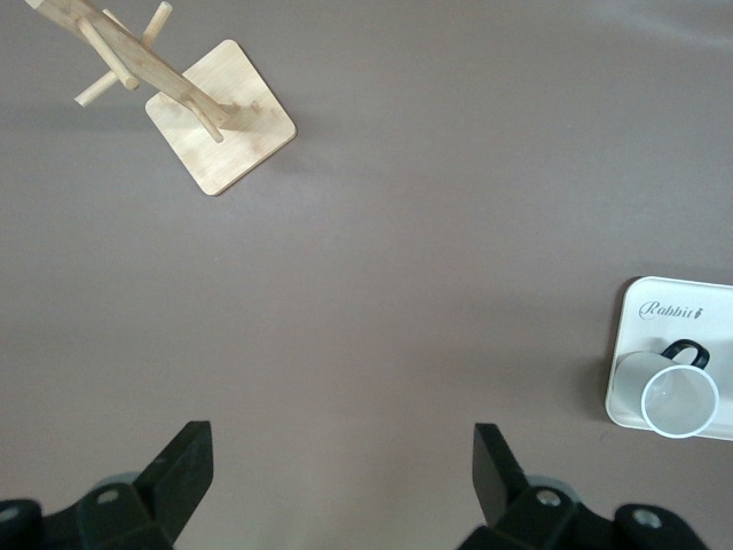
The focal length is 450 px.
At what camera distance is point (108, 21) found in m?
0.346

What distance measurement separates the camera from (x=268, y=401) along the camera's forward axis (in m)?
0.669

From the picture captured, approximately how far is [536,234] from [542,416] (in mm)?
268

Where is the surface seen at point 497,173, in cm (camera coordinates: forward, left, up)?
(62.5, -18.0, 15.0)

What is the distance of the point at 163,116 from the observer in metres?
0.633

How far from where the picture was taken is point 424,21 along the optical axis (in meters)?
0.611

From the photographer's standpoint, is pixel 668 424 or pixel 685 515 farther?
pixel 685 515

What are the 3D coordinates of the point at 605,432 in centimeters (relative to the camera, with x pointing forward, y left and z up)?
(65.0, -34.7, -22.5)

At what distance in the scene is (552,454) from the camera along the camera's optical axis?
656 millimetres

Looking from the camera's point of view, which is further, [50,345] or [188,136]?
[50,345]

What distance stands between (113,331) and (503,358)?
1.918 ft

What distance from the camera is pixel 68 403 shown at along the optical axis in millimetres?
682

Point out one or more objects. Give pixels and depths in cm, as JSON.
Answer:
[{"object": "cup", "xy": [678, 397], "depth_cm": 60.8}]

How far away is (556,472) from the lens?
25.92 inches

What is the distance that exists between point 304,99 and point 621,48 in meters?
0.442

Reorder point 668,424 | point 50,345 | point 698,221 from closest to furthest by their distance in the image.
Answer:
point 668,424
point 698,221
point 50,345

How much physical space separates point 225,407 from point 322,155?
1.323 ft

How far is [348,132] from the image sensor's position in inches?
24.78
